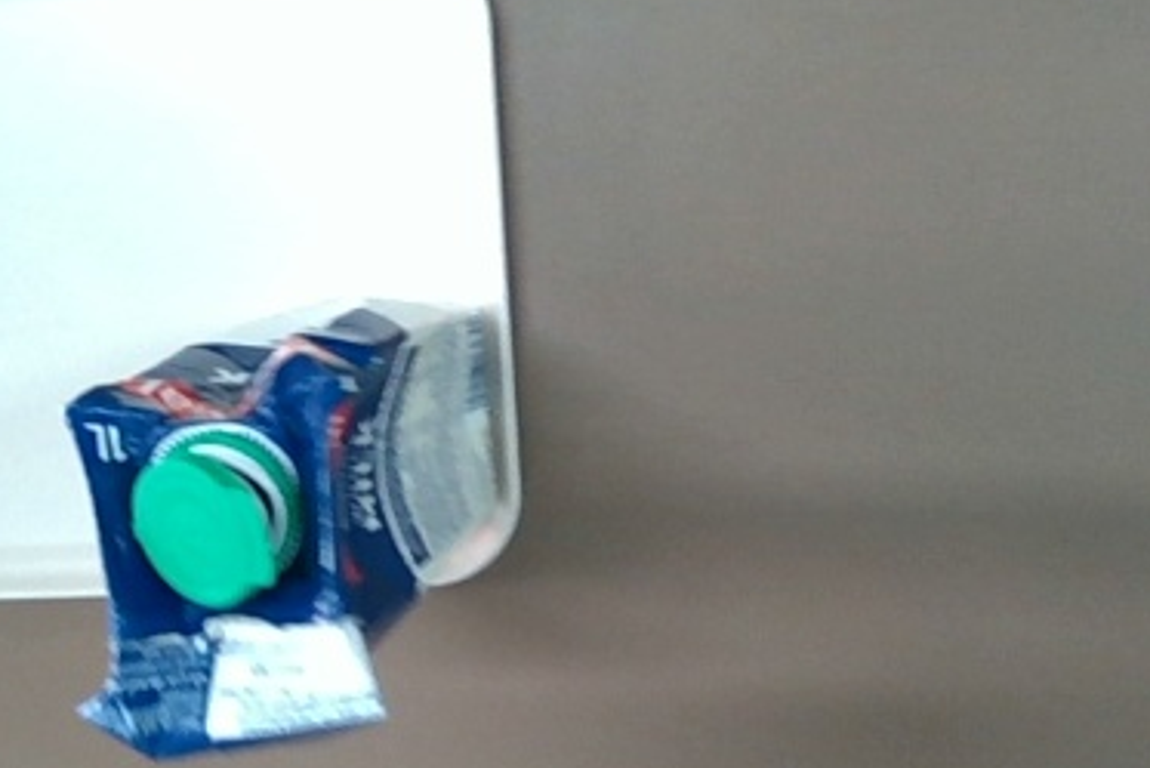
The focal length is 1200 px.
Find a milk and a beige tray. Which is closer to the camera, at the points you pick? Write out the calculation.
Milk: at (242, 559), depth ≈ 22.9 cm
Beige tray: at (84, 155), depth ≈ 41.8 cm
Depths: 22.9 < 41.8
Answer: milk
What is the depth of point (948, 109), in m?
0.379
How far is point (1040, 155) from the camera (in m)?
0.379
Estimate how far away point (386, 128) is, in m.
0.399
